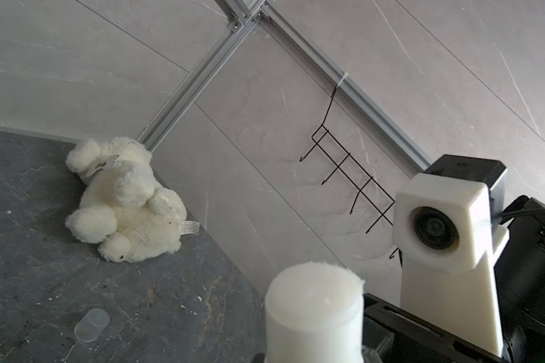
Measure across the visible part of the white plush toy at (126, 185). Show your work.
True size ~ 20.7 cm
Edge pixels: (126, 137), (126, 261)
Size in pixels = 261 - 137 = 124 px
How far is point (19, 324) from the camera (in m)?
0.315
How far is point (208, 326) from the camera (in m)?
0.520
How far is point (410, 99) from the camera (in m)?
0.719
